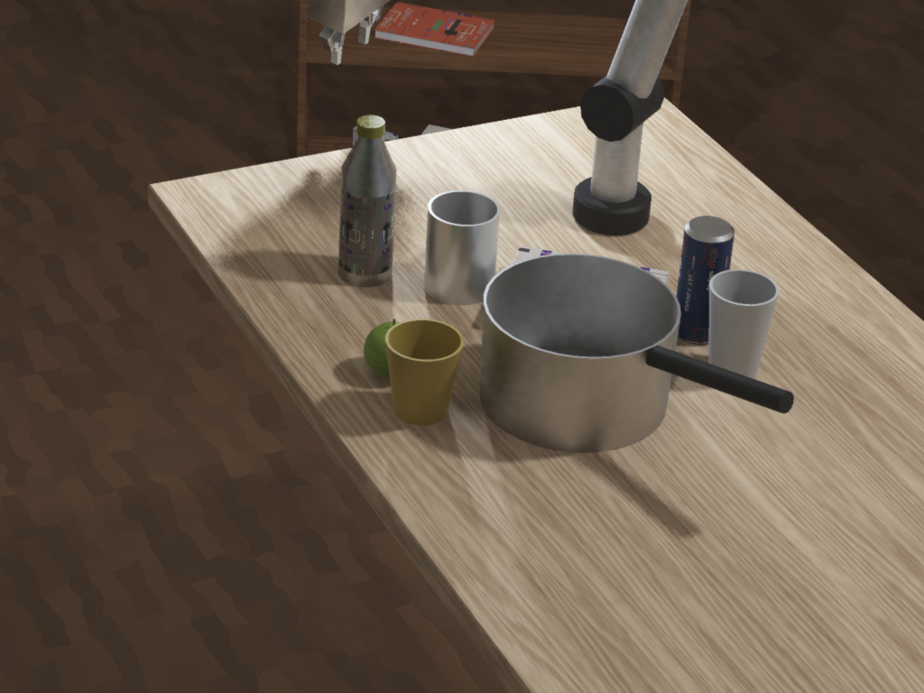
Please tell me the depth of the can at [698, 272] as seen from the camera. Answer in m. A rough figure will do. 2.6 m.
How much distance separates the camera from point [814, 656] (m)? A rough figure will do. 2.2 m.
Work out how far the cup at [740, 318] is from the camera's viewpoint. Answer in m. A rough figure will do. 2.5 m.
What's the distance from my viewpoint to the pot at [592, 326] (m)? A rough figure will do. 2.6 m.
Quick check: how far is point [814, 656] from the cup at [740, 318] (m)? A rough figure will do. 0.4 m.
